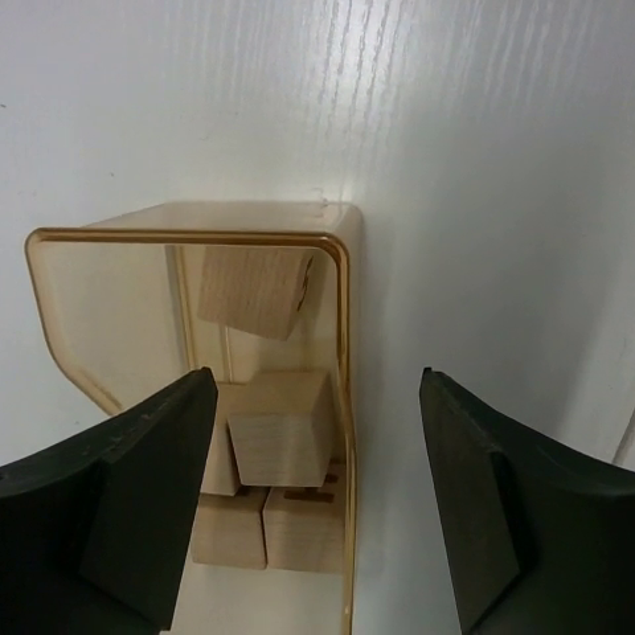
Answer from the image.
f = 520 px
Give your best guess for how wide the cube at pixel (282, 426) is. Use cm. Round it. 4
